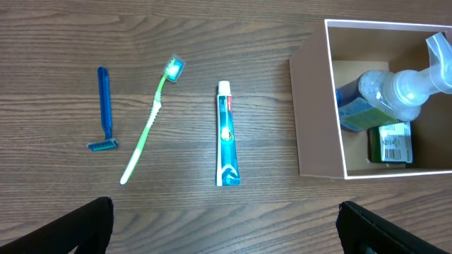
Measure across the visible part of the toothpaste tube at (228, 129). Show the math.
True size ≈ 14.3 cm
Edge pixels: (228, 81), (228, 185)
Apparent size = 185 − 81 = 104 px
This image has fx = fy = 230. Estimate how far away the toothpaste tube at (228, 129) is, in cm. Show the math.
Distance = focal length × true size / apparent size = 230 × 14.3 / 104 = 31.6 cm
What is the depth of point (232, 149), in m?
0.314
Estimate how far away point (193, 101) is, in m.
0.330
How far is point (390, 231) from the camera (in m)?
0.068
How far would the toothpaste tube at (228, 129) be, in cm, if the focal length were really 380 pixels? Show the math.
Distance = focal length × true size / apparent size = 380 × 14.3 / 104 = 52.2 cm
